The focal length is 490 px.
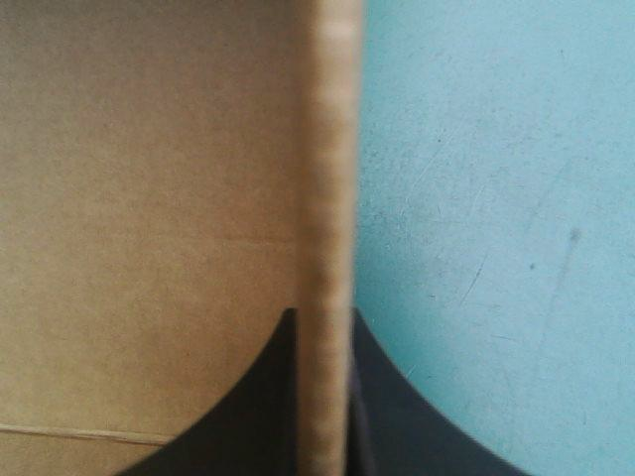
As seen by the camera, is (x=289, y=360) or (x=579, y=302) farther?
(x=579, y=302)

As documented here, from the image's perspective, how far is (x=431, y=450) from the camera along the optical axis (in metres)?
0.07

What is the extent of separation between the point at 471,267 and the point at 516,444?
0.12m

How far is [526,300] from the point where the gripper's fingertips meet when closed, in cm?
27.4

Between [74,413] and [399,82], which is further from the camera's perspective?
[399,82]

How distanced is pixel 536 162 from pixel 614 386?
16.3cm

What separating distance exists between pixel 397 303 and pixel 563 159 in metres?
0.16

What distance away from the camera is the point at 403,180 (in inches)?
15.11

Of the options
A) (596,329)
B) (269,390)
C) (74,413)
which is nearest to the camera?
(269,390)

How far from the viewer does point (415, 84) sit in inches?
15.74

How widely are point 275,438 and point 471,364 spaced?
31.0 centimetres

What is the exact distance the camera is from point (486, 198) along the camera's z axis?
371 millimetres

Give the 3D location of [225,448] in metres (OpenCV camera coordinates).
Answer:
(-0.012, 0.031, 0.065)

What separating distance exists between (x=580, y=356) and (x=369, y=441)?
1.068ft

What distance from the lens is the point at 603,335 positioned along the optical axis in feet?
1.11

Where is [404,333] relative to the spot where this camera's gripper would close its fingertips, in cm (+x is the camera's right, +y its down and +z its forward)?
(6.3, 5.5, 23.6)

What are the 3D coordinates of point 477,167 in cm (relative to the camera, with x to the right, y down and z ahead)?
(12.4, -3.7, 37.7)

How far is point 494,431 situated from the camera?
0.34 metres

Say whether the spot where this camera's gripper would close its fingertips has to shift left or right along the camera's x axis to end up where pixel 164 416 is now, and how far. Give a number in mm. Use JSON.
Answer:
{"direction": "left", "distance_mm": 56}

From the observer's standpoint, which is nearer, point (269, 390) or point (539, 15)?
point (269, 390)

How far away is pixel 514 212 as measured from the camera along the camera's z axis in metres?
0.36

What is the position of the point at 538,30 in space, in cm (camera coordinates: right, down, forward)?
(17.7, -14.7, 39.3)

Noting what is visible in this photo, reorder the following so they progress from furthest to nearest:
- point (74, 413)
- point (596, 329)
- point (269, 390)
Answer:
point (596, 329) > point (74, 413) > point (269, 390)

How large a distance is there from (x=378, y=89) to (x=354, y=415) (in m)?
0.36

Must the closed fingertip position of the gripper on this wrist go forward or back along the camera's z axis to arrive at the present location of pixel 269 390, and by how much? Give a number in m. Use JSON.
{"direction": "back", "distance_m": 0.040}

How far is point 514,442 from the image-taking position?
33.2 centimetres

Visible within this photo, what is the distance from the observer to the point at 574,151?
36.8cm
